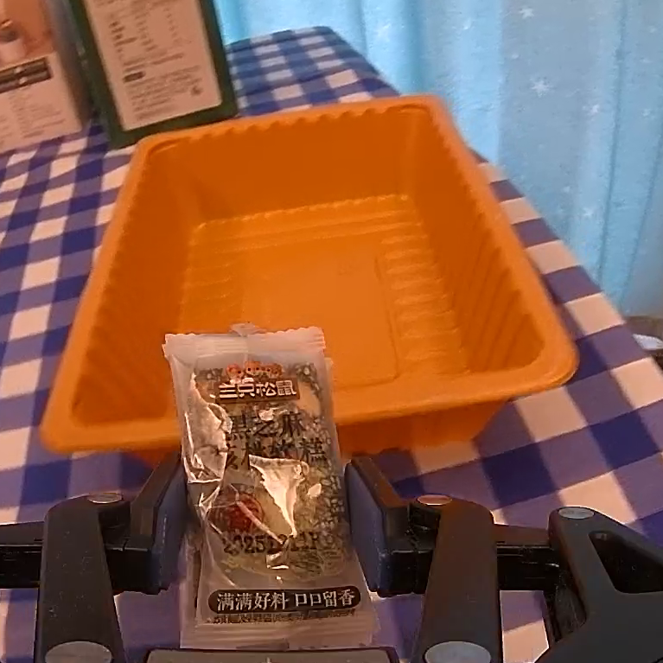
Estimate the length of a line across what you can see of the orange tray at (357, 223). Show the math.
True span ≈ 21.5 cm
Opposite edges: (78, 310), (526, 257)
Span in pixels = √((526 − 78)² + (310 − 257)²) = 451 px
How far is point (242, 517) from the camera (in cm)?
12.9
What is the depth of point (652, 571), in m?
0.069
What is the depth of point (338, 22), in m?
0.811
